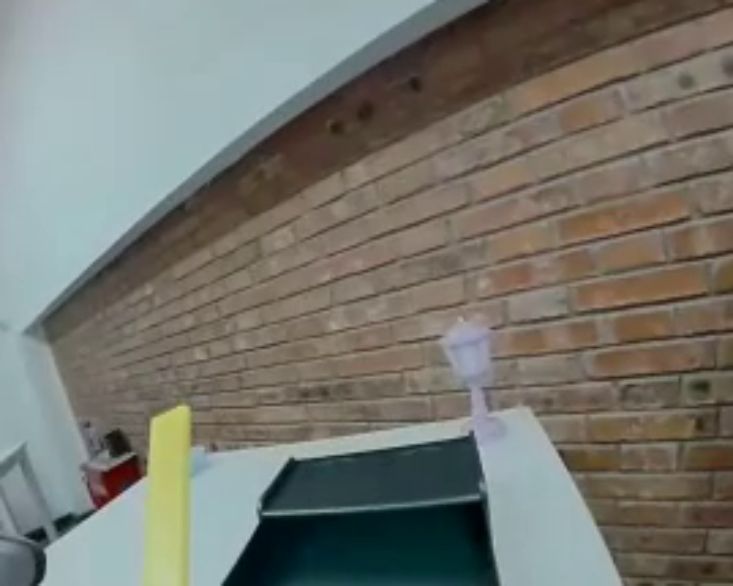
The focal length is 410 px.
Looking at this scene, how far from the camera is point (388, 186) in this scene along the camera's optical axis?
0.90 m

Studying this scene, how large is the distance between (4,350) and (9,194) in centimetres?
95.7

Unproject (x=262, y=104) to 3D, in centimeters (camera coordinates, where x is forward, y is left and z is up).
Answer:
(84.0, 18.9, 39.8)

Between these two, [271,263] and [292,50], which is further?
[271,263]

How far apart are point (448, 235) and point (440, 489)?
55.6cm

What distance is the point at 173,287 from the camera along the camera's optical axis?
50.32 inches

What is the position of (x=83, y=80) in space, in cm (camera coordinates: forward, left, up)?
(108.2, 83.1, 75.0)

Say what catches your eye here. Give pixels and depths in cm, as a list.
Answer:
- slim yellow utility knife (167, 543): 8.9 cm

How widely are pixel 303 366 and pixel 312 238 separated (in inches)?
13.03

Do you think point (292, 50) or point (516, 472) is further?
point (292, 50)

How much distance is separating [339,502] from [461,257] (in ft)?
1.87

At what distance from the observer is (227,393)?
1.24m

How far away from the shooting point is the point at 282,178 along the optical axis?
3.328ft

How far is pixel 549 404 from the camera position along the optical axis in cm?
80.7

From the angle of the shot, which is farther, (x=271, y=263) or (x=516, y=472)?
(x=271, y=263)

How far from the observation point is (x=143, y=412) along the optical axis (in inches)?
60.22

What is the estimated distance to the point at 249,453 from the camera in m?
0.79

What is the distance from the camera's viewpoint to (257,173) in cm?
104.2
